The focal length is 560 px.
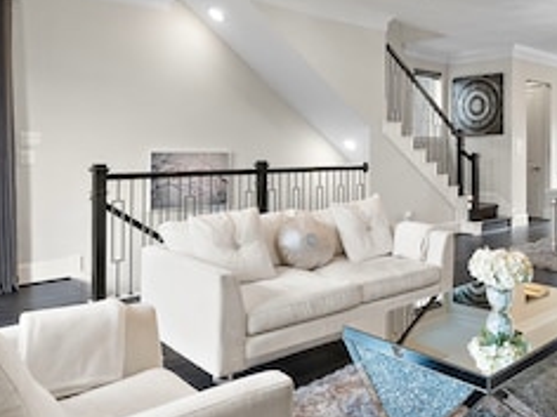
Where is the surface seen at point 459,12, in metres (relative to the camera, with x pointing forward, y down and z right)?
(5.75, -2.16, 2.01)

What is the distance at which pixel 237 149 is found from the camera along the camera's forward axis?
647cm

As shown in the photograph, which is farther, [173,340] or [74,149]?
[74,149]

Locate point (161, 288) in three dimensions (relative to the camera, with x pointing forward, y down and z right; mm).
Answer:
(3313, 414, -583)

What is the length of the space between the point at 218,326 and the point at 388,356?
3.11ft

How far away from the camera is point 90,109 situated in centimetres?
556

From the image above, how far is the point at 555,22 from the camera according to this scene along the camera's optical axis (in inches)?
234

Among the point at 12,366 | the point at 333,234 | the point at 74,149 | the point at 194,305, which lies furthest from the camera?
the point at 74,149

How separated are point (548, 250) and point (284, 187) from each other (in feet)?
10.0

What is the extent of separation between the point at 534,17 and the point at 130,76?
14.3 feet

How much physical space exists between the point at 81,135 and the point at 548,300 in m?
4.36

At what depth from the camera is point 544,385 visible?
87.3 inches

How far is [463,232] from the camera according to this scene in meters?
7.08

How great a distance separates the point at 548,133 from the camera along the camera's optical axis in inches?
326

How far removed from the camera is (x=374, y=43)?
613cm

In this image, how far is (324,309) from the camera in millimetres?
3107

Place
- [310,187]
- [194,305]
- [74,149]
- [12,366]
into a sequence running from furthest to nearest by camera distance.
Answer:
[310,187] > [74,149] > [194,305] > [12,366]

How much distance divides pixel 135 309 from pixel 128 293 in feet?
10.6

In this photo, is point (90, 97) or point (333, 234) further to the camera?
point (90, 97)

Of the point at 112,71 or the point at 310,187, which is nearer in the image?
the point at 112,71

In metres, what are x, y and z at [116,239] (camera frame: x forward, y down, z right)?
(5.53, 0.24, -1.37)

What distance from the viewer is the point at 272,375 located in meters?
1.49

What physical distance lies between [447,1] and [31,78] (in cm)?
390
